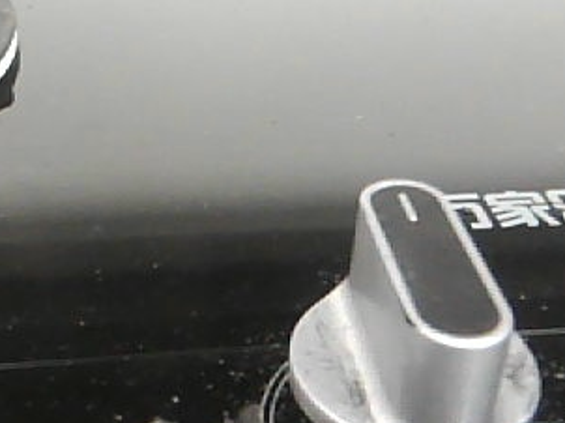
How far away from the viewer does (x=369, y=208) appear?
0.543ft

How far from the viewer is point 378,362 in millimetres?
154

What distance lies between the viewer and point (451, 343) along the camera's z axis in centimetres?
13.9

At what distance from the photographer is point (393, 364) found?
14.9 centimetres

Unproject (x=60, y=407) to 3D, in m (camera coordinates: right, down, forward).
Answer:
(-0.044, 0.038, 0.178)

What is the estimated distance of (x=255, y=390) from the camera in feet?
0.60

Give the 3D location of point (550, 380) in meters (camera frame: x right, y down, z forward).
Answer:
(0.055, 0.035, 0.195)

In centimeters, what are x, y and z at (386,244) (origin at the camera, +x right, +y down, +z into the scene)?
(1.7, 0.6, 15.7)

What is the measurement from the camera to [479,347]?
13.9 centimetres

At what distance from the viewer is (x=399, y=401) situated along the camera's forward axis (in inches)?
5.91

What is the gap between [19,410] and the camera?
177mm

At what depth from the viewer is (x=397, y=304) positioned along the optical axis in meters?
0.15
